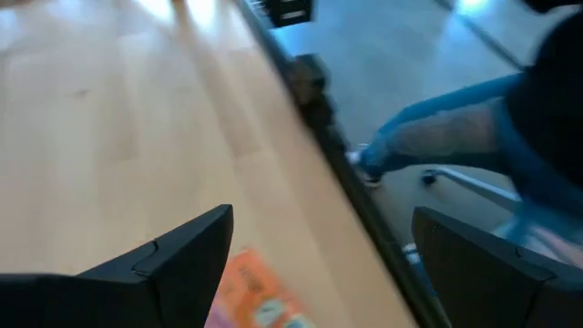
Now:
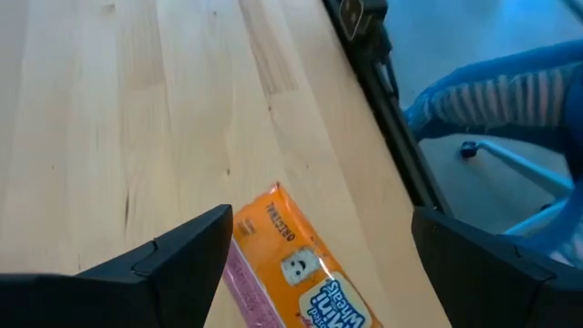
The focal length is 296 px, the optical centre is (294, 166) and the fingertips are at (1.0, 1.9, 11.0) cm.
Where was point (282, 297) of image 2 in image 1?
out of view
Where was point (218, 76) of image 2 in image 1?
[188, 145]
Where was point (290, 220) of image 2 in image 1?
[258, 276]
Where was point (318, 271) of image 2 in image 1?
[283, 314]
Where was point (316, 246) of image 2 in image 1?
[282, 294]
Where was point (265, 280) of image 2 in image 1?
[240, 324]
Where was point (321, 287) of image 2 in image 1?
[285, 326]
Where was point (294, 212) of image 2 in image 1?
[261, 269]
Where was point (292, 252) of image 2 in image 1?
[262, 301]
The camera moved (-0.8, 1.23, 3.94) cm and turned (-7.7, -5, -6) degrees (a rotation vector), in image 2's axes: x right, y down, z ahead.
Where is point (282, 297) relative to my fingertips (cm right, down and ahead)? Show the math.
Match in image 1: out of view, so can't triangulate
Depth by eye ≈ 10.6 cm
Right of the camera = (x - centre x) * depth / focal length = (282 - 294) * 10.6 / 296 = -0.4 cm
Down from the camera = (y - centre y) * depth / focal length = (297 - 166) * 10.6 / 296 = 4.7 cm
Offset = (right, down, depth) - fingertips = (-0.4, 4.7, 10.6) - (1.0, 1.9, 11.0) = (-1.4, 2.8, -0.4) cm
Between the fingers? no
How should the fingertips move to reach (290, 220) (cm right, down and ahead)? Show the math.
Match in image 1: (258, 276)
Lens distortion: small
With the camera's turn undone = (258, 276) rotated by (7.7, 5, 6) degrees = (276, 229)
Disparity in x = 276 - 290 = -14 px
Pixels from centre = 276 - 294 = -18 px
Depth = (focal length * move right - pixels from centre * move ahead) / disparity = (296 * (-0.8) - (-18) * 3.94) / (-14) = (-236.8 - (-70.92)) / (-14) = -165.88 / (-14) = 11.8 cm
Right of the camera = (x - centre x) * depth / focal length = (290 - 294) * 11.8 / 296 = -0.2 cm
Down from the camera = (y - centre y) * depth / focal length = (220 - 166) * 11.8 / 296 = 2.2 cm
Offset = (right, down, depth) - fingertips = (-0.2, 2.2, 11.8) - (1.0, 1.9, 11.0) = (-1.2, 0.3, 0.8) cm
Between the fingers? maybe
